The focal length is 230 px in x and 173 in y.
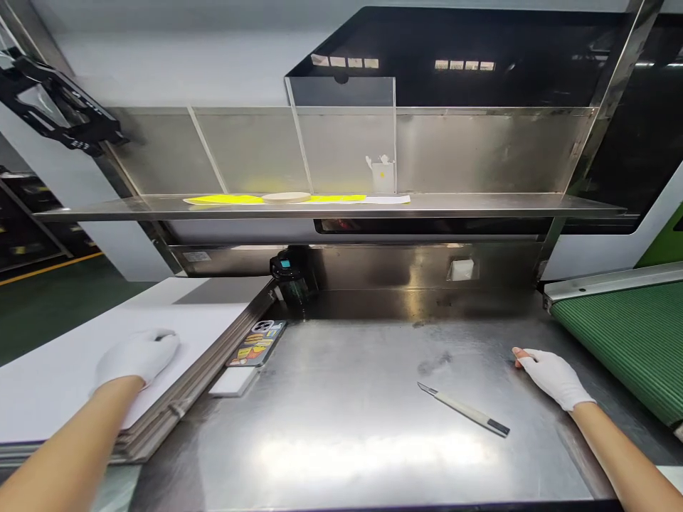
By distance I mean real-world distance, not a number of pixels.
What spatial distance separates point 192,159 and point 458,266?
30.89 inches

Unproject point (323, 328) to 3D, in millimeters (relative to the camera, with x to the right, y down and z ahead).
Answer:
(-41, 258, 660)

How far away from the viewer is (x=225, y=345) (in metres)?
0.593

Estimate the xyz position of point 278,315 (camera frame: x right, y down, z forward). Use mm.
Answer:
(-194, 255, 839)

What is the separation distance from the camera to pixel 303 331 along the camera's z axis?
0.666 m

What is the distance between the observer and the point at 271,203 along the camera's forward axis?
55.5 centimetres

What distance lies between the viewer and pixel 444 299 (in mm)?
690

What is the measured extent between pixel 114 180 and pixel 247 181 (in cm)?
32.3

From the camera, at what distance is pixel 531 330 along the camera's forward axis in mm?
523

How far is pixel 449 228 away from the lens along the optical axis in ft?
4.137

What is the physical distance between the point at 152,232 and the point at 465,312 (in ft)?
3.237

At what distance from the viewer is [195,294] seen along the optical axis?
136.48 inches

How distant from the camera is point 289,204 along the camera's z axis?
0.548 meters

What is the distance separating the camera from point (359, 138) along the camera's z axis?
0.530 meters

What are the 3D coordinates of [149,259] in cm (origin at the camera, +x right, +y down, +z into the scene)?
(-58.6, 1.2, 92.2)
